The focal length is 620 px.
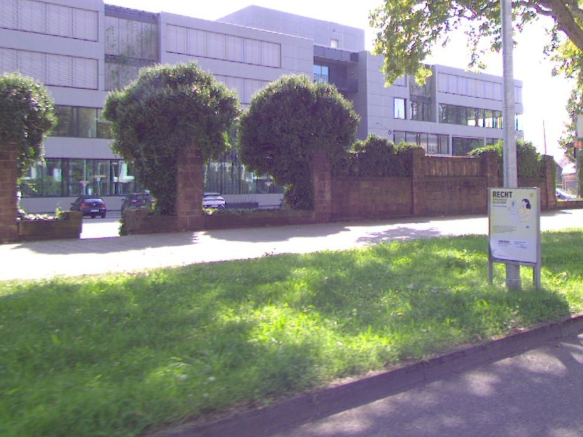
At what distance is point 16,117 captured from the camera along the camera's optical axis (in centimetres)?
1393

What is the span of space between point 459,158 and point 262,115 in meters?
8.92

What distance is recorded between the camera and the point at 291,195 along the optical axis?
66.5 feet

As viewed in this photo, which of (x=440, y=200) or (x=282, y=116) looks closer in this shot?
(x=282, y=116)

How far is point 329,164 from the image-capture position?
19.8m

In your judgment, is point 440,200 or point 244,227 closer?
point 244,227

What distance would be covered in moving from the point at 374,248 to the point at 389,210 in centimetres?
1053

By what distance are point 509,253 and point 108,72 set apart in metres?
48.4

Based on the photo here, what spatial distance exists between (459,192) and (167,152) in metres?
12.4

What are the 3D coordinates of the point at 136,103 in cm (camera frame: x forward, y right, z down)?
(1643, -407, -293)

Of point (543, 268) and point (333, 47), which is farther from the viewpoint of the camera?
point (333, 47)

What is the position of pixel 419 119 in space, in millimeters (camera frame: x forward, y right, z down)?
(73687, 15423, -11492)

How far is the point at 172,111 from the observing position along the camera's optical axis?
18.5 m

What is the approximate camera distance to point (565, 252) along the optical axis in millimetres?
10192

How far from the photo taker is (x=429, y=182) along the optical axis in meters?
23.1

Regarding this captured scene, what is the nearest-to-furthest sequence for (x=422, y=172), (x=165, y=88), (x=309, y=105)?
(x=165, y=88) → (x=309, y=105) → (x=422, y=172)

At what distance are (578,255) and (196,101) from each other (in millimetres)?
10358

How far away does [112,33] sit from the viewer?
51.2 meters

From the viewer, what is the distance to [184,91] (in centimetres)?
1649

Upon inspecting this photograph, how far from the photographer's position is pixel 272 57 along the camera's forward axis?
198ft

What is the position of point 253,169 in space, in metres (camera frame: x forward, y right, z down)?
(20.18, -1.21, -1.54)

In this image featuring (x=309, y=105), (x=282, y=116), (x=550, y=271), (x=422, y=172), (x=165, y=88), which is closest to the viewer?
(x=550, y=271)

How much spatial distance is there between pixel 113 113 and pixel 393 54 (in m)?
10.5
